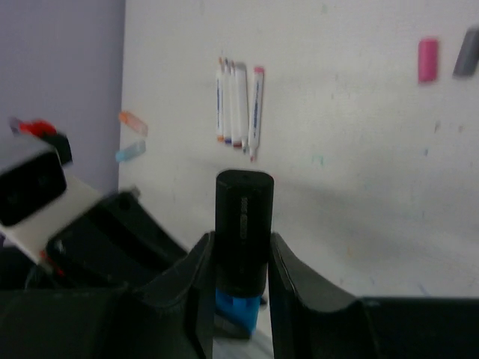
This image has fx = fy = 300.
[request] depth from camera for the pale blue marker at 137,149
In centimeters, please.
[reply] 59.4
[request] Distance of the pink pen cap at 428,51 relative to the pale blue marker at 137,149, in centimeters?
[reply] 51.9
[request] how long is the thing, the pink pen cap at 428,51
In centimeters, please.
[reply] 3.2
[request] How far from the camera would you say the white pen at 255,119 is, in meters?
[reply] 0.352
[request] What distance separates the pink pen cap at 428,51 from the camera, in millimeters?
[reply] 218
